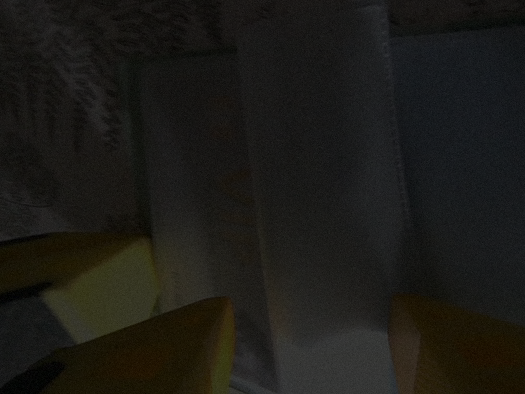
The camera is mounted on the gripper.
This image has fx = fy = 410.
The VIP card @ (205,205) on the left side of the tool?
Yes
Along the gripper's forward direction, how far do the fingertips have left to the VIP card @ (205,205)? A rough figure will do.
0.03 m
